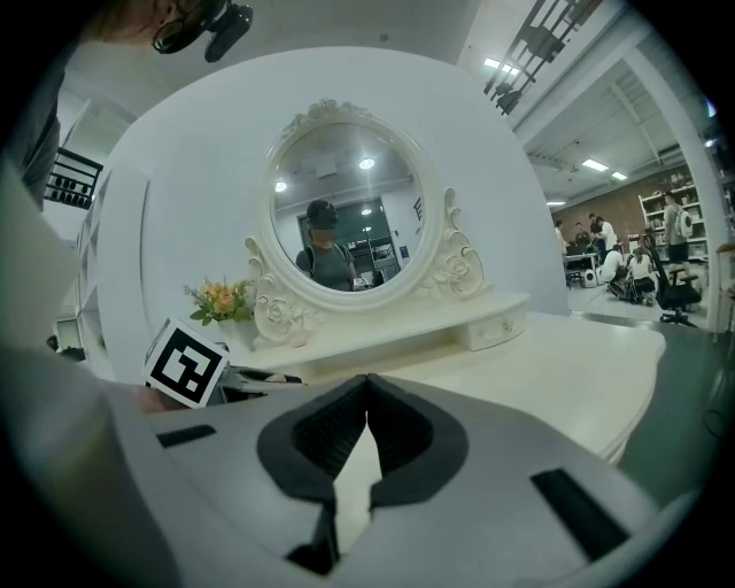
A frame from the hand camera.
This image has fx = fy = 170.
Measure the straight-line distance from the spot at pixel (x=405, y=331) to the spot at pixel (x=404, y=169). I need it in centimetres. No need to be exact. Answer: approx 48 cm
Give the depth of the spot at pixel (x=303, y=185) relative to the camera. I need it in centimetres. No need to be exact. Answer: Maybe 47 cm.
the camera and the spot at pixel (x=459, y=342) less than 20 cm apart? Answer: No
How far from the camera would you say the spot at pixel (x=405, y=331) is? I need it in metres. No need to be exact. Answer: The depth is 0.34 m.
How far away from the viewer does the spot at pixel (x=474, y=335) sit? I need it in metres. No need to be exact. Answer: Roughly 0.33 m.
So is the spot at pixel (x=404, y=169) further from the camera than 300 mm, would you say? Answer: Yes
